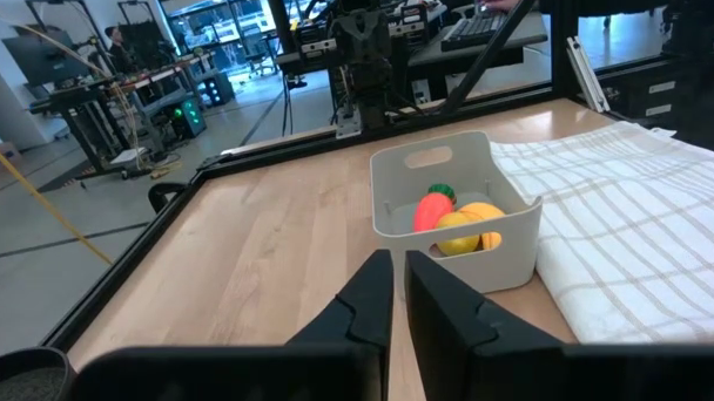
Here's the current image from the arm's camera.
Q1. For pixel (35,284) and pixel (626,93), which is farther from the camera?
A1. pixel (35,284)

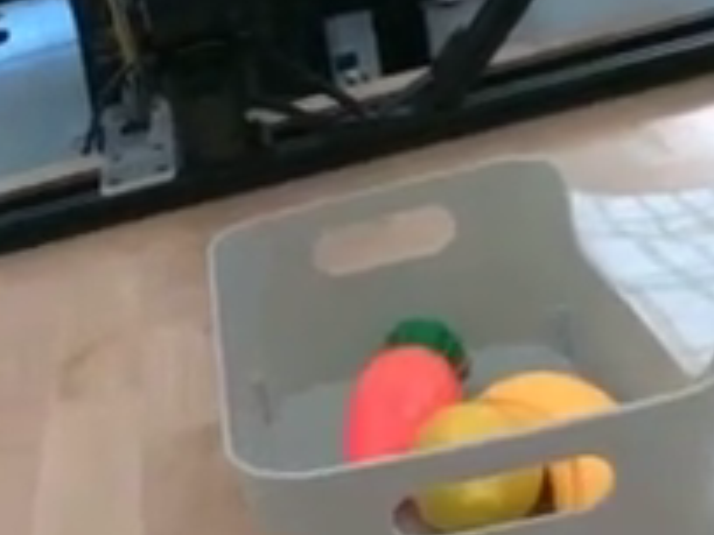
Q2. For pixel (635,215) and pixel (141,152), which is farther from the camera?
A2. pixel (141,152)

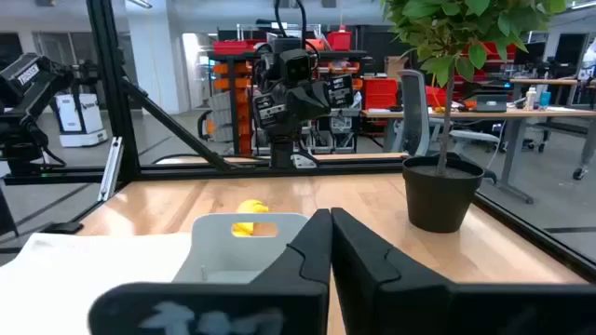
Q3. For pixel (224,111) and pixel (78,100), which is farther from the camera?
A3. pixel (78,100)

